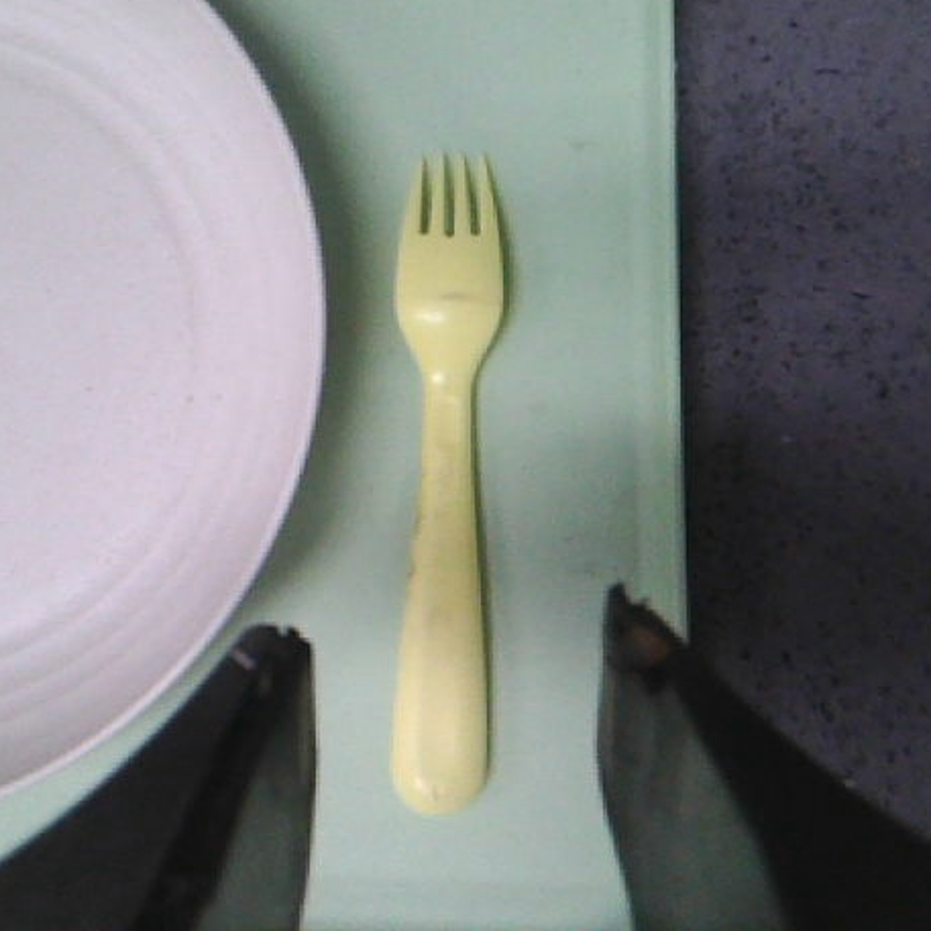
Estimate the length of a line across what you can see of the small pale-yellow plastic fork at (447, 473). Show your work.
Real size ≈ 15.6 cm
Opposite edges: (444, 811), (450, 162)
Size in pixels = √((450 − 444)² + (811 − 162)²) = 649 px
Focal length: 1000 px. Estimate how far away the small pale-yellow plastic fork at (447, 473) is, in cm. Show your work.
Depth = focal length × real size / size in pixels = 1000 × 15.6 / 649 = 24.0 cm
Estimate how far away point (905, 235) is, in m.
0.243
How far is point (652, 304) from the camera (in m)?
0.240
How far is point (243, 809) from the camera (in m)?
0.084
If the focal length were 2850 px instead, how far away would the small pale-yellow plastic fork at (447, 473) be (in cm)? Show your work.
Depth = focal length × real size / size in pixels = 2850 × 15.6 / 649 = 68.5 cm
